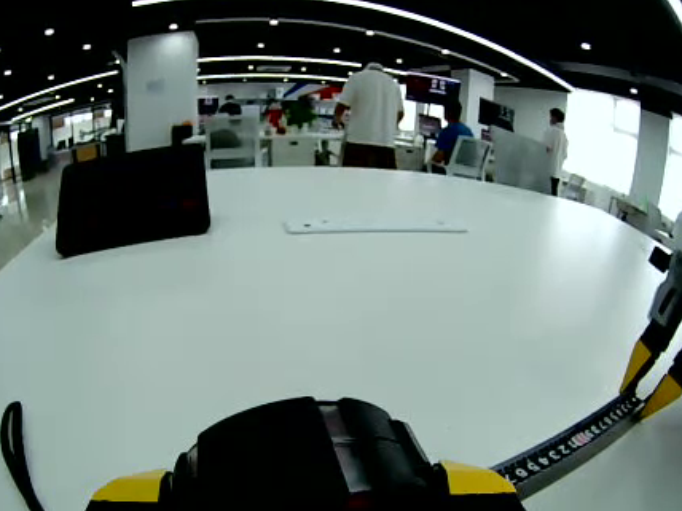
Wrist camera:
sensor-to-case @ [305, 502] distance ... 0.060 metres
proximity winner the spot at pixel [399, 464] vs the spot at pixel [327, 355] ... the spot at pixel [399, 464]
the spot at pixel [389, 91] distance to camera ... 2.461 metres
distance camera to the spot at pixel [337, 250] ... 0.389 metres
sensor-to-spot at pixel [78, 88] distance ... 4.045 metres
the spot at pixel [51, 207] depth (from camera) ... 2.865 metres
